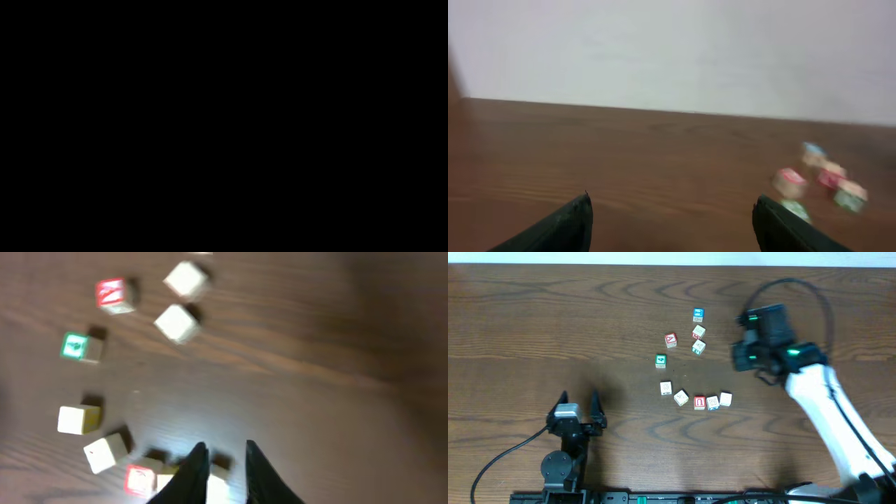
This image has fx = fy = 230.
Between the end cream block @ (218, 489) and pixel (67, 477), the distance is eight inches.
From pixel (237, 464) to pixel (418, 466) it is seven inches.
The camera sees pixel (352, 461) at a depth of ten inches.
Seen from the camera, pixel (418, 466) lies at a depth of nine inches.
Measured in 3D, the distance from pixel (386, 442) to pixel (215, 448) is seven inches.
